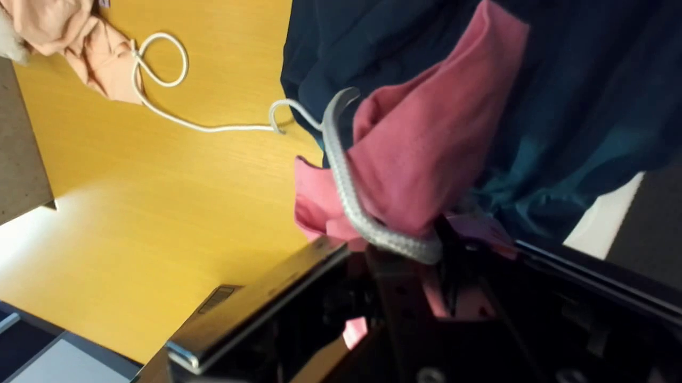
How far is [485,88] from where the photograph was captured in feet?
0.43

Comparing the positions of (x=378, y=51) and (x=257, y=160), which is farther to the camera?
(x=257, y=160)

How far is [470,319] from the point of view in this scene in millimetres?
98

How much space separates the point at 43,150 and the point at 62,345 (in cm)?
263.8

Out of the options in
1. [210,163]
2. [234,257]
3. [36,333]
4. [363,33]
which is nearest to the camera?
[363,33]

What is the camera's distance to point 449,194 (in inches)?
5.51

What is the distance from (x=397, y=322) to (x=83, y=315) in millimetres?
1206

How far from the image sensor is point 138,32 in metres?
0.60

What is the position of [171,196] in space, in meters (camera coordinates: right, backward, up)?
(-0.314, -0.726, -0.006)

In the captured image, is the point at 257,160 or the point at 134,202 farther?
the point at 134,202

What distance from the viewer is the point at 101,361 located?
8.839ft

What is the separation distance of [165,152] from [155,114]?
67 mm

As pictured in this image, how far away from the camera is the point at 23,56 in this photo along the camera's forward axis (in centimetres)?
60.9

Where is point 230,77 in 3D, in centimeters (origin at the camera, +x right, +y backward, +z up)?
(-16.3, -57.8, 17.1)

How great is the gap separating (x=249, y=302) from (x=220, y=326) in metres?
0.01

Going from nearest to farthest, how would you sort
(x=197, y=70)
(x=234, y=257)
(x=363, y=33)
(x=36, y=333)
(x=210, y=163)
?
(x=363, y=33)
(x=197, y=70)
(x=210, y=163)
(x=234, y=257)
(x=36, y=333)

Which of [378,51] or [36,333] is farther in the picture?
[36,333]

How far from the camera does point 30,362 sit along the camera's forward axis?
8.764 ft

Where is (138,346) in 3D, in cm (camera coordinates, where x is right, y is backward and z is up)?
(-52.1, -100.7, -39.5)

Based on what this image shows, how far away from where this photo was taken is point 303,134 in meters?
0.58

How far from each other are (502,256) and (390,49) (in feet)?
0.80

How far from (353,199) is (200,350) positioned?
6.9 centimetres

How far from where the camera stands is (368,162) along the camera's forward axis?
0.450 ft
